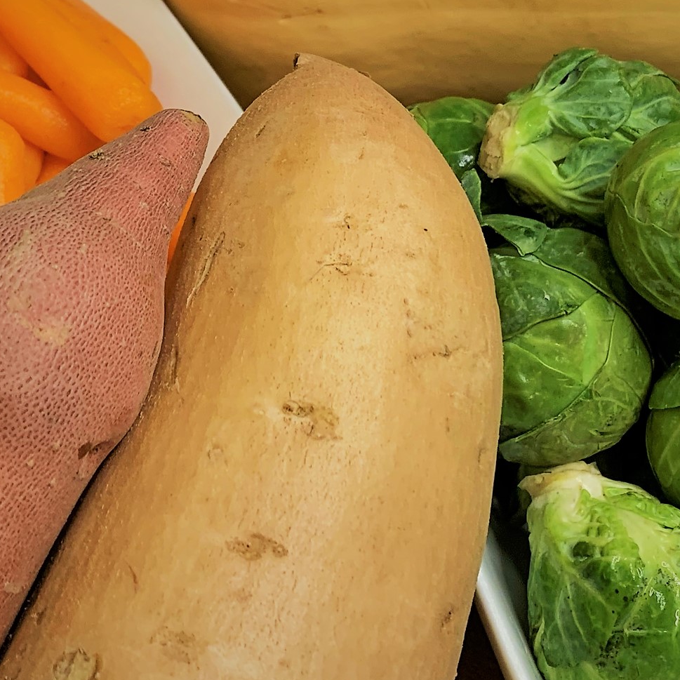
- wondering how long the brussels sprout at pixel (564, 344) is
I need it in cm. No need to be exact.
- 4 centimeters
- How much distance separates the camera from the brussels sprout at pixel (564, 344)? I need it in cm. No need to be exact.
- 21 centimeters
